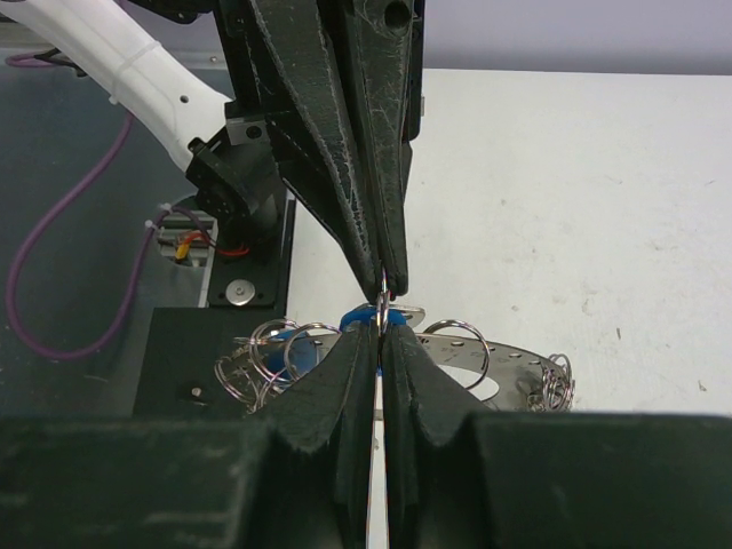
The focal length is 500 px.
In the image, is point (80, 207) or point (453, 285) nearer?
point (453, 285)

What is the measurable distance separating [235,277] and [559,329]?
13.51 inches

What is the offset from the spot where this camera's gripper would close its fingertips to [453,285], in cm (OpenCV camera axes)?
(9.1, -0.6, 38.2)

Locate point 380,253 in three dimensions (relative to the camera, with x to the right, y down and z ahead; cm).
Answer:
(0.5, -0.6, 14.9)

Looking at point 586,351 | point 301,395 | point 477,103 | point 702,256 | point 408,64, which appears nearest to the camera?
point 301,395

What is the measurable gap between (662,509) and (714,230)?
0.667 metres

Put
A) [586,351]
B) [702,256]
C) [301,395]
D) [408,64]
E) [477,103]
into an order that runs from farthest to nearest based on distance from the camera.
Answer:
[477,103] → [702,256] → [586,351] → [408,64] → [301,395]

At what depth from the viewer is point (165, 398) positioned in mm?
471

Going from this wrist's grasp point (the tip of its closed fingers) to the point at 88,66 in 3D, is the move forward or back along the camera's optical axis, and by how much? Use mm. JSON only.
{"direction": "forward", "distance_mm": 259}

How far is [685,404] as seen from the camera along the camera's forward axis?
47.0 cm

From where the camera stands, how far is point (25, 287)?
0.531 meters

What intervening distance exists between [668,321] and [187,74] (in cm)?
53.0

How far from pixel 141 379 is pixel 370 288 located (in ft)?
1.337

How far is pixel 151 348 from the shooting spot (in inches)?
19.45

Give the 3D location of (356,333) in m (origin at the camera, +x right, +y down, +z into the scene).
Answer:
(-0.002, 0.016, 0.132)

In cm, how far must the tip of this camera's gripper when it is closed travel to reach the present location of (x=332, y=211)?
4.8

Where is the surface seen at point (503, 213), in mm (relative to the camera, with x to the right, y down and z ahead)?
(162, -72, 575)

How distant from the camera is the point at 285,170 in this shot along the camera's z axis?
18.8 cm

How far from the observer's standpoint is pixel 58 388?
481 millimetres

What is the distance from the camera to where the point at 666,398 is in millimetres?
473

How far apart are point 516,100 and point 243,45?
0.564 m

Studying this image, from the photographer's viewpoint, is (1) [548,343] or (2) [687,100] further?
(2) [687,100]

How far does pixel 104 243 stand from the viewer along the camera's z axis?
21.87 inches

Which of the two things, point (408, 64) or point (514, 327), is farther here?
point (514, 327)

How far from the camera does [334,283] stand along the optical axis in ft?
1.748

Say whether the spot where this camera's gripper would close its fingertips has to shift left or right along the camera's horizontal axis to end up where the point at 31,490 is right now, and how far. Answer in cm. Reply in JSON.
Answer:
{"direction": "left", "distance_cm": 2.5}

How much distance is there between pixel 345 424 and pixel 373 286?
0.069 m
